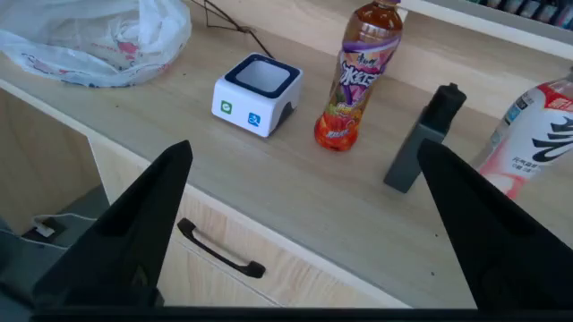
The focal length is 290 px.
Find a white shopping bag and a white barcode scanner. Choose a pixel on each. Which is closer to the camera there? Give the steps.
White shopping bag: pixel (98, 40), depth ≈ 55.0 cm
White barcode scanner: pixel (257, 94), depth ≈ 39.9 cm
Depths: 39.9 < 55.0
Answer: white barcode scanner
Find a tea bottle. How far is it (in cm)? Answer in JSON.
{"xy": [356, 80], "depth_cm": 35.5}
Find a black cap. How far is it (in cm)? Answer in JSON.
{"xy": [443, 107], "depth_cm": 32.3}
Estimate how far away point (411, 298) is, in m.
0.29
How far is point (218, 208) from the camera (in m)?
0.34
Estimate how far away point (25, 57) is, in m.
0.43
